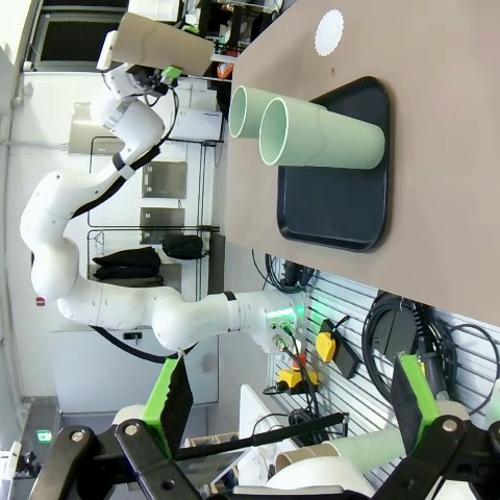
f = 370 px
Comparing the mint cup located at (303, 134) and the black tray, the more distant object is the black tray.
A ruler laid along the mint cup located at (303, 134) would read about 170 mm.
